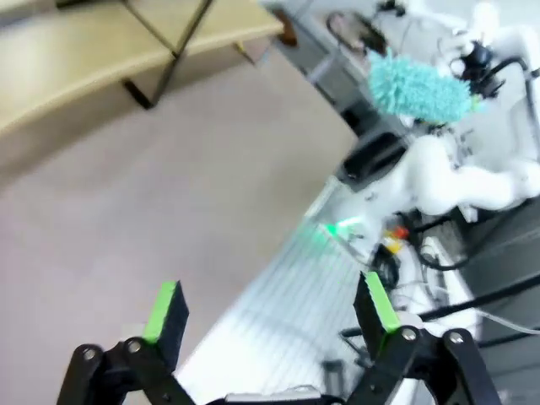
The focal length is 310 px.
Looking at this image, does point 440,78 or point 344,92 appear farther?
point 344,92

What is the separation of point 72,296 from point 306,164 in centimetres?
62.9

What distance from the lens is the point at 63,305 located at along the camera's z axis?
358 millimetres

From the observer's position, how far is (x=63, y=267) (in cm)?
37.9

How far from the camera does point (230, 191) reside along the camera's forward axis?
62.2 cm

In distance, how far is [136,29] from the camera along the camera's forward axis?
1.445ft

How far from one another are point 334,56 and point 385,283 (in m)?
1.363

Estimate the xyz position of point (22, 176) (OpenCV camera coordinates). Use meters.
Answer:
(-0.404, -0.049, 0.382)

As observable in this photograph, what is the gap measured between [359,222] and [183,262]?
605 mm

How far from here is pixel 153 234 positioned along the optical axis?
49.2 centimetres

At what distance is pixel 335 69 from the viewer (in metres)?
3.250

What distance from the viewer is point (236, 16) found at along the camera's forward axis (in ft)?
2.081

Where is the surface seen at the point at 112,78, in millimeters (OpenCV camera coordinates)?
(-231, -189, 381)

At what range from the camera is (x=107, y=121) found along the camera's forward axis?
0.517 metres

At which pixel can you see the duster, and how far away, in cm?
[418, 87], 46.8 cm

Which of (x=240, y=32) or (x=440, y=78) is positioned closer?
(x=440, y=78)

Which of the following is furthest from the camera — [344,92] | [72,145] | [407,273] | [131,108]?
[344,92]

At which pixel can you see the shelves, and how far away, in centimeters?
(76, 55), 35.2 centimeters

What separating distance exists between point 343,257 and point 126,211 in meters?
0.696
